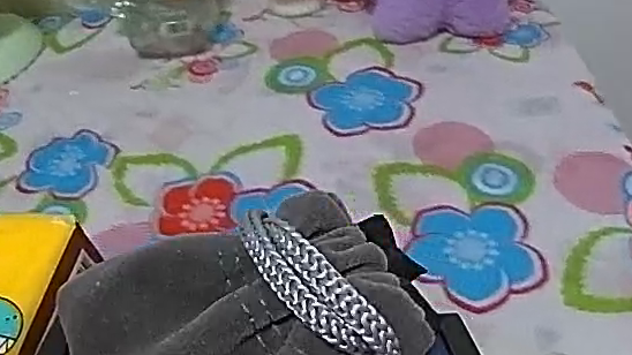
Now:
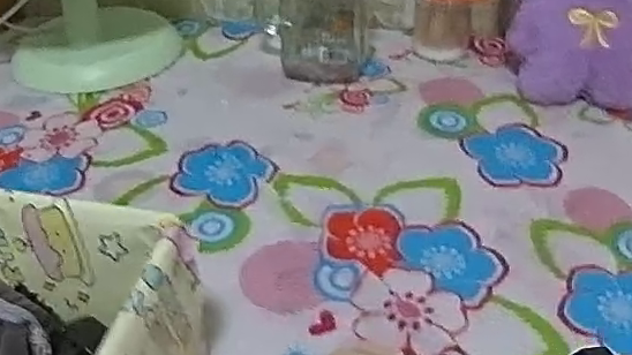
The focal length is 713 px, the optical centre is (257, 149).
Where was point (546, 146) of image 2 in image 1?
[398, 86]
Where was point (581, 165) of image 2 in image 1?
[437, 100]
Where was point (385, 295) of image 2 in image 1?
hidden
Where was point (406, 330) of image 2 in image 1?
hidden
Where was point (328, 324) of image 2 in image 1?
hidden
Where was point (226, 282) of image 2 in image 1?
hidden
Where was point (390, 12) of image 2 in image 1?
out of view
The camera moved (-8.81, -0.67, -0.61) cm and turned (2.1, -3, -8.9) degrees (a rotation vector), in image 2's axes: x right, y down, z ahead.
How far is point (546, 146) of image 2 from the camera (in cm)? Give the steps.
Match in image 1: (398, 86)
Lens distortion: too large to triangulate
Depth ~ 52.4 cm
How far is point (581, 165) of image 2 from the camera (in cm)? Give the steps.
Match in image 1: (437, 100)
Lens distortion: too large to triangulate
Depth ~ 50.2 cm
